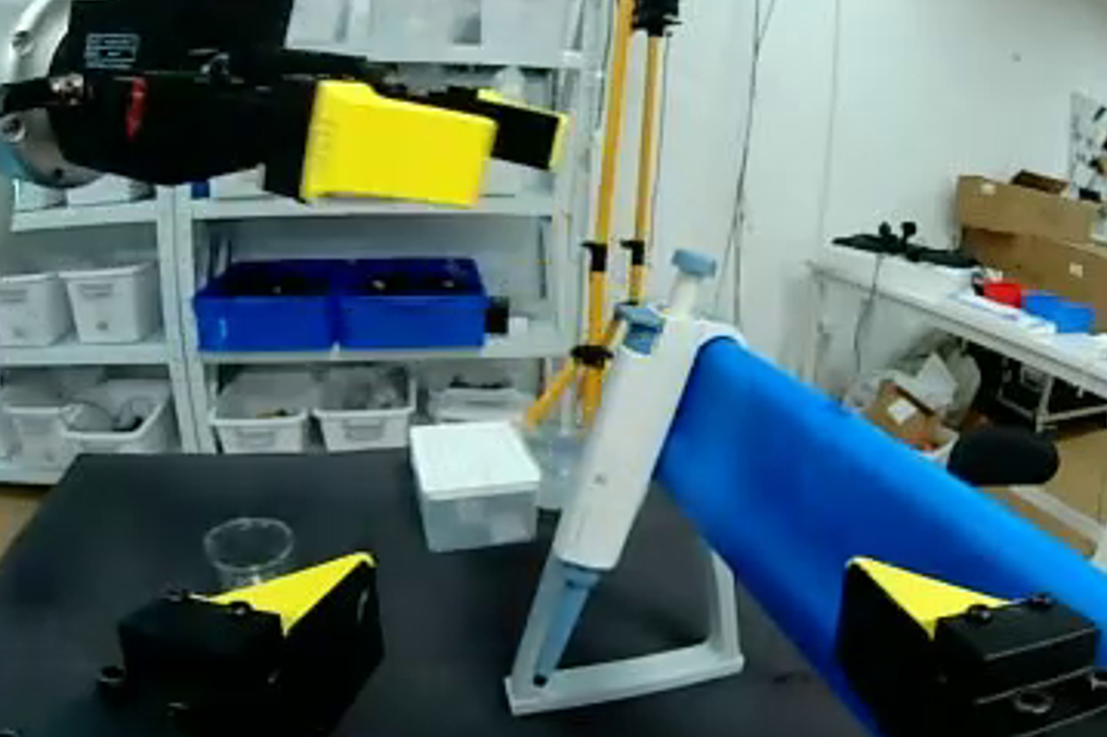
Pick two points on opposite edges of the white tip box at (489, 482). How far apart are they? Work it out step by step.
Actual span ~ 10.6 cm
Edges: (417, 490), (539, 478)
Span in the image = sqrt((539 - 417)**2 + (490 - 478)**2) = 123 px
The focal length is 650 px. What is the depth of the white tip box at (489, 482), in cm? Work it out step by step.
Distance = focal length * actual span / span in the image = 650 * 10.6 / 123 = 56.0 cm
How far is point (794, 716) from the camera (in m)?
0.370
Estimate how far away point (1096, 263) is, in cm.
233.9
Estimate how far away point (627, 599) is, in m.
0.497
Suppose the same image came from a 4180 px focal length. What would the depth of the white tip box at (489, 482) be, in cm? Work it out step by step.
Distance = focal length * actual span / span in the image = 4180 * 10.6 / 123 = 360.2 cm
